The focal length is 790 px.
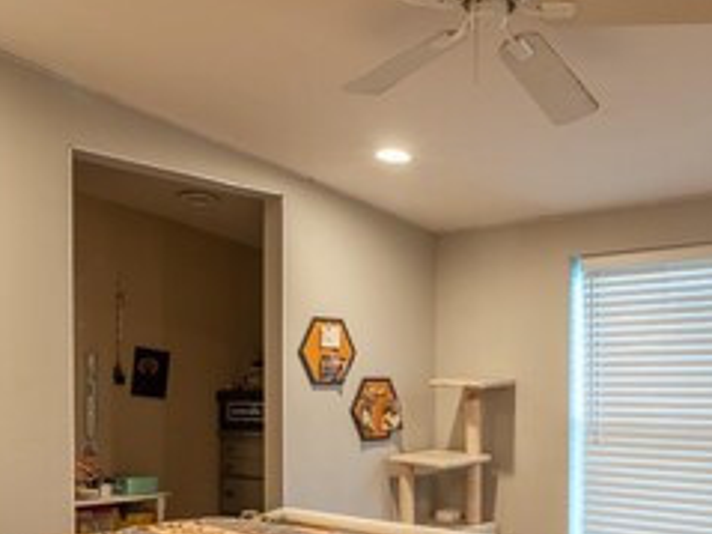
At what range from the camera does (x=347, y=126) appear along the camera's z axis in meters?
3.14

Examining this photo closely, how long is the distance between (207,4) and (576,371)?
2.49 metres

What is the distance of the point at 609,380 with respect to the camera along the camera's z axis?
3.82 m

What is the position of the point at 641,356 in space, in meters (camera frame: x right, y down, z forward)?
(1.42, 0.45, 3.71)

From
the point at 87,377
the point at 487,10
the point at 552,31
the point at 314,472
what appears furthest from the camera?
the point at 87,377

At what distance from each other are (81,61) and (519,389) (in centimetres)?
249

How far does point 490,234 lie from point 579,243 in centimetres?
53

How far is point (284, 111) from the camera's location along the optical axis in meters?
3.07

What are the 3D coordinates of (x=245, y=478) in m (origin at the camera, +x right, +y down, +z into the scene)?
(-0.71, 1.43, 5.17)

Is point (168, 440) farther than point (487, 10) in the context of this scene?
Yes

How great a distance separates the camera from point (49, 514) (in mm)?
2845

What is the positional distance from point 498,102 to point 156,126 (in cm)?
137

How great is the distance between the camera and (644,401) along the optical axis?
3.68 metres

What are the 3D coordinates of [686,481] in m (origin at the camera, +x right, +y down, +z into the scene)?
(1.59, 1.02, 3.49)

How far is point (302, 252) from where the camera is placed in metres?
3.77

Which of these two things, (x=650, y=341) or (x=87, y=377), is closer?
(x=650, y=341)

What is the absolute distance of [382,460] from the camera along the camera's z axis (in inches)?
157

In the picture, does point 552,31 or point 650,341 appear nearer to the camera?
point 552,31

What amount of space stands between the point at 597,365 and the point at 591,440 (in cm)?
39

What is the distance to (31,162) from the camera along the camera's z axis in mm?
2977

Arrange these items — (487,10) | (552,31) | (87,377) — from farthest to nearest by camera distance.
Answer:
(87,377), (552,31), (487,10)

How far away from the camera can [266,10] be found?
7.77 feet

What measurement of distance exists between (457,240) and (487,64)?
2.00m
